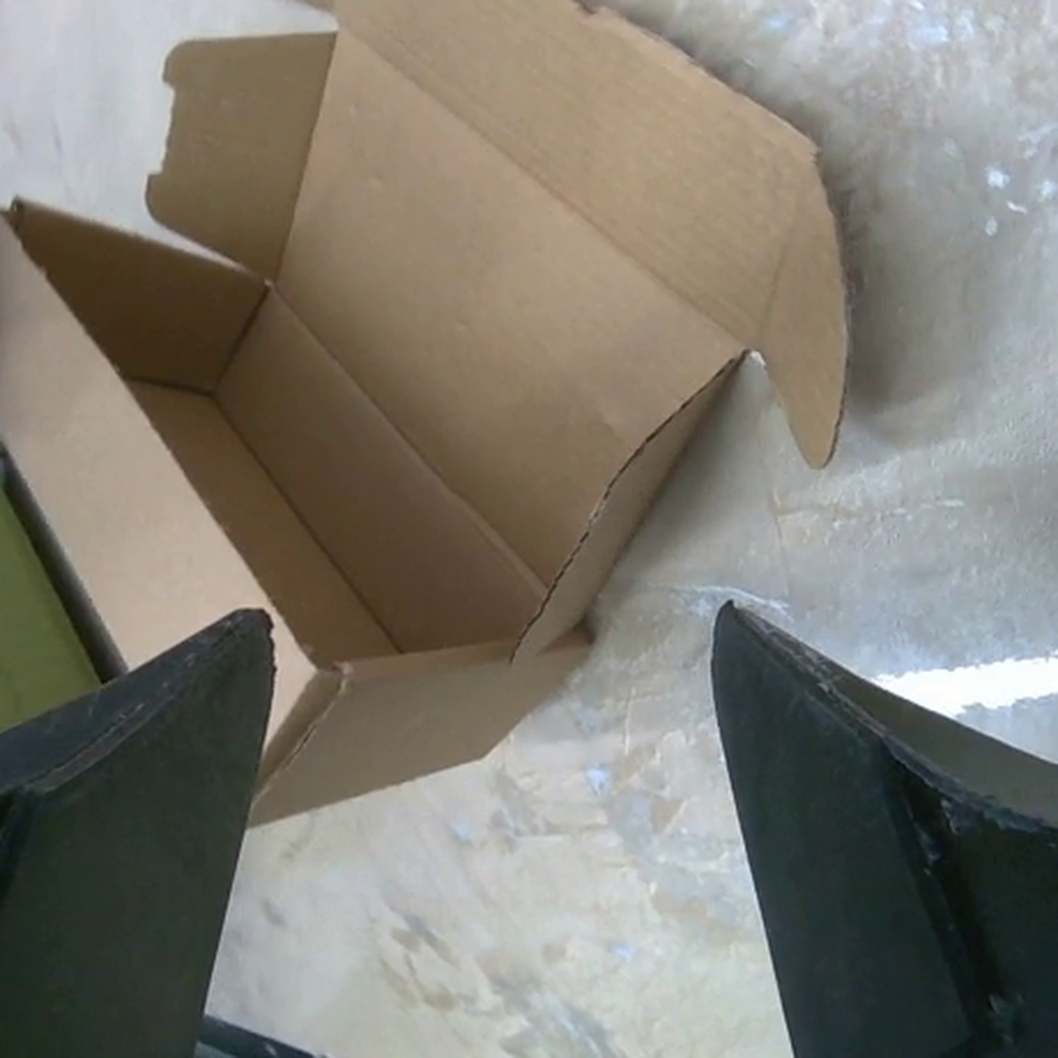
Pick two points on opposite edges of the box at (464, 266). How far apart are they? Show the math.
True size ≈ 18.4 cm
Opposite edges: (85, 594), (696, 67)
Size in the image = sqrt((696 - 85)^2 + (594 - 67)^2) = 807 px
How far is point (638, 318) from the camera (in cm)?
21.4
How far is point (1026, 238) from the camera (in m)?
0.152
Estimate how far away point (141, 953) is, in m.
0.095
